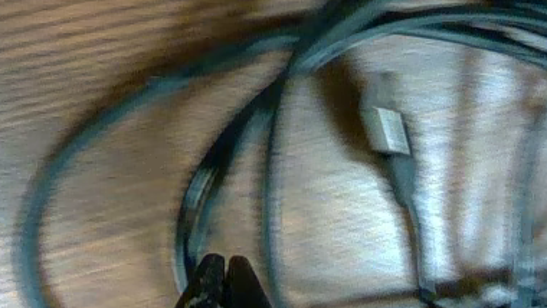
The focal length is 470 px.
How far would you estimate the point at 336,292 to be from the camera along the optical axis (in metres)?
0.131

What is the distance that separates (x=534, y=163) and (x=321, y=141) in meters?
0.063

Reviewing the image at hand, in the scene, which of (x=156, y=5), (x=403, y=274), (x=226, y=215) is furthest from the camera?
(x=403, y=274)

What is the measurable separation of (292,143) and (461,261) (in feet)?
0.217

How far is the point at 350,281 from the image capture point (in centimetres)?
13.0

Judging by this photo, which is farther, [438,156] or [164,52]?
[438,156]

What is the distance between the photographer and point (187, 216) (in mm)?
107

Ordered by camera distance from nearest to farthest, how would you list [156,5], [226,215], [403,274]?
[156,5], [226,215], [403,274]

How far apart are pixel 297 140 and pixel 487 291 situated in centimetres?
8.2

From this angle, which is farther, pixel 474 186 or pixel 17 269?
pixel 474 186

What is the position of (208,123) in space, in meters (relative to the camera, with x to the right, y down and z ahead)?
(-0.014, -0.007, 0.100)

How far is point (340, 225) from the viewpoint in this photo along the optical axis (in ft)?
0.398

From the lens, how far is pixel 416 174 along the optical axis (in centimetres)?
12.2

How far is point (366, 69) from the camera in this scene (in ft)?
0.346

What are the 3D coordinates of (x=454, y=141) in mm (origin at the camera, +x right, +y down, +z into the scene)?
(45, -3, 121)

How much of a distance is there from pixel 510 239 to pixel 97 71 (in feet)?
0.397

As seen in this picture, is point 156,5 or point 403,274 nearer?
point 156,5

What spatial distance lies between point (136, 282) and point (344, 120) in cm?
6.3

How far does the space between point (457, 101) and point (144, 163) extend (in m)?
0.076

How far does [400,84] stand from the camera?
11.0cm

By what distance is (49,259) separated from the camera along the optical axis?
0.104 m

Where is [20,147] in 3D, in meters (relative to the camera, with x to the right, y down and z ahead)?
(-0.052, -0.001, 0.092)

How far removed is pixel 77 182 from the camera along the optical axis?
9.8 centimetres
